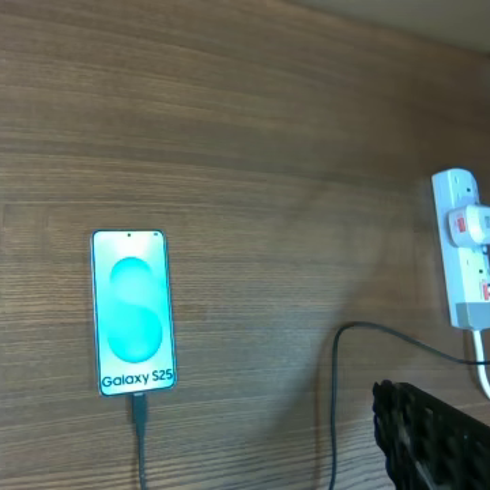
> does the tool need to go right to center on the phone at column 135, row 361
No.
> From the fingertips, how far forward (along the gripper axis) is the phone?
The phone: 23.3cm.
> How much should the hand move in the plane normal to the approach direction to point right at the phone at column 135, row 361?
Move 3.9cm left and 19.0cm down.
